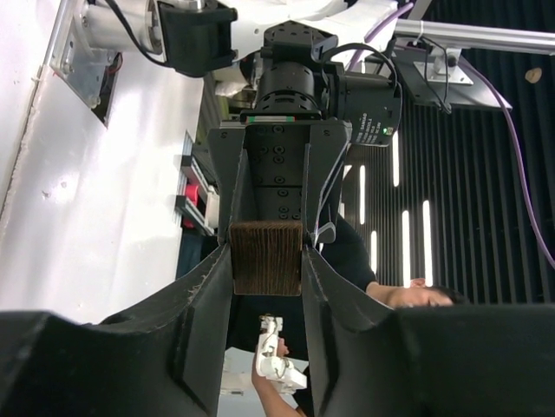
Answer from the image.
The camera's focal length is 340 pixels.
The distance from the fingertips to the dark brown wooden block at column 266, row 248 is 7 mm.
